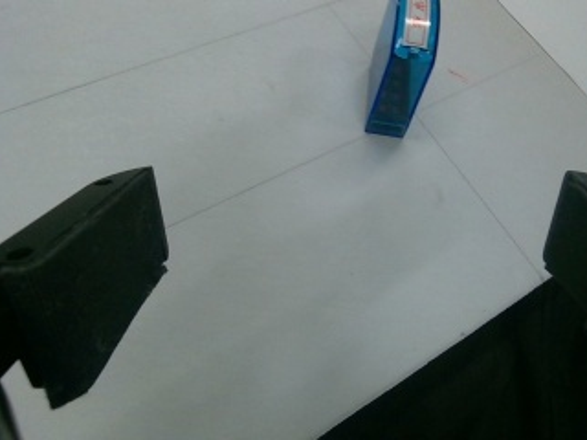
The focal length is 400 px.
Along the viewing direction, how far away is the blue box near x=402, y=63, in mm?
158 millimeters
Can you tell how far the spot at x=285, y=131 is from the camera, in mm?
197 millimeters
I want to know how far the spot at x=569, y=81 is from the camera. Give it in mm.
220 millimeters
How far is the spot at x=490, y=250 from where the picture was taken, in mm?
176 millimeters
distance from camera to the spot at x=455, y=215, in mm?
182 millimeters
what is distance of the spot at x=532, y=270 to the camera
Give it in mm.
173 millimeters
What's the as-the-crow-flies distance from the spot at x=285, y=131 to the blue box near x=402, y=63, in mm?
65 millimeters
